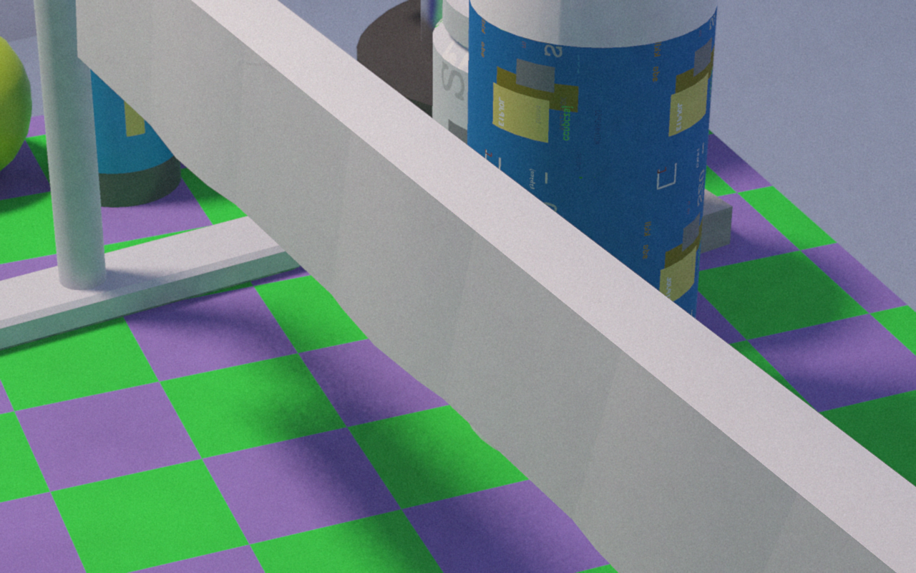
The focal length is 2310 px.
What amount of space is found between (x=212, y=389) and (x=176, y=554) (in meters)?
0.094

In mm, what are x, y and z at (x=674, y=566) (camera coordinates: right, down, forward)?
(46, 59, 486)

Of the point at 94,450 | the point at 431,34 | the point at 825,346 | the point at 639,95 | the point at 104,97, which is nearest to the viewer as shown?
the point at 639,95

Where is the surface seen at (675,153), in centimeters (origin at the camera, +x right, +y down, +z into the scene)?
(6.6, -4.0, 70.4)

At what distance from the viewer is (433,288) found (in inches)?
21.93

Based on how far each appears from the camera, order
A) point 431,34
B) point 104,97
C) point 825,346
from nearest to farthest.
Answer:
point 825,346 < point 104,97 < point 431,34

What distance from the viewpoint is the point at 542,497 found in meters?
0.739

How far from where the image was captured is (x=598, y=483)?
508mm

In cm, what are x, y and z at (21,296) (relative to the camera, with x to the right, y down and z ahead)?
(-15.5, 0.4, 82.2)

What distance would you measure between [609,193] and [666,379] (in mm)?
227

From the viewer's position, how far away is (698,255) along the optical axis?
2.441ft

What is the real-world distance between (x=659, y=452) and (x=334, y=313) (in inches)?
14.35

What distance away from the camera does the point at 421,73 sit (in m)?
0.932

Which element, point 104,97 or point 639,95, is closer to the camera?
point 639,95

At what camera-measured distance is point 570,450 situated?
0.517 metres

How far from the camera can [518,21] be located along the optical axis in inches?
26.81

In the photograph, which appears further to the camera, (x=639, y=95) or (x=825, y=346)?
(x=825, y=346)

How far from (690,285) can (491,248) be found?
0.725ft

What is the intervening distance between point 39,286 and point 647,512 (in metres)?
0.389

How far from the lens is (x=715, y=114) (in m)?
3.144

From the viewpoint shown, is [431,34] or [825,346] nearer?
[825,346]

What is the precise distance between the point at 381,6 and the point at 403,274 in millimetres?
2918

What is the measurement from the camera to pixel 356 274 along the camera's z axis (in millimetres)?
592
